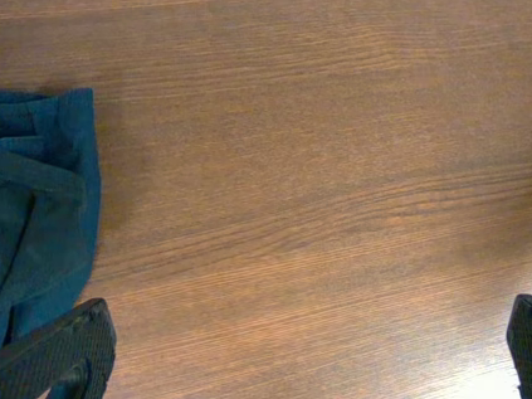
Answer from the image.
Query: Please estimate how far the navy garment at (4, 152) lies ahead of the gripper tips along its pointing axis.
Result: 213 mm or so.
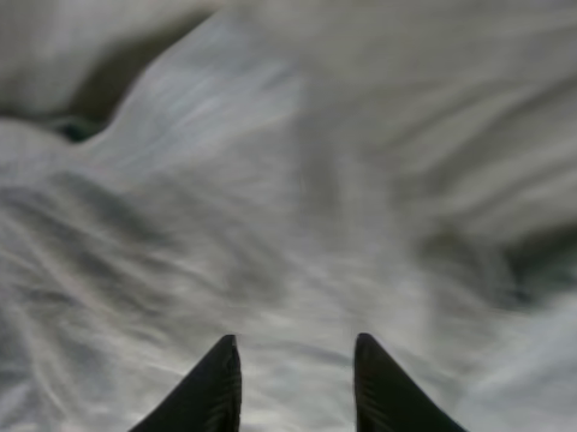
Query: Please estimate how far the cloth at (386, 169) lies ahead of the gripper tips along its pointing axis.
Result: 39 mm or so.
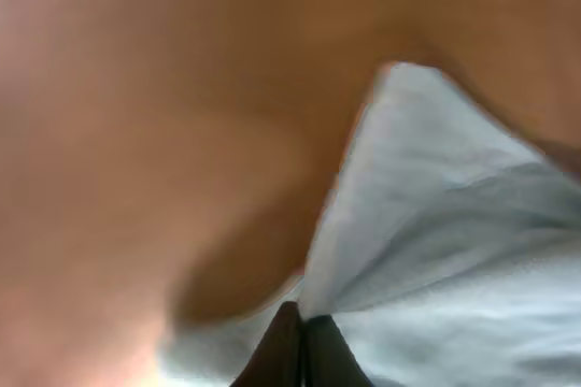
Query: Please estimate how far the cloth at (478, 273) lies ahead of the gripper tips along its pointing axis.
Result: 52 mm or so.
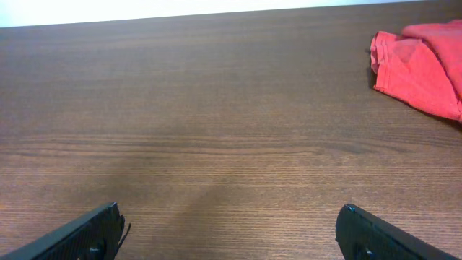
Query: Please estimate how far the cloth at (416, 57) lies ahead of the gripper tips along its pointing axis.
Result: 281 mm or so.
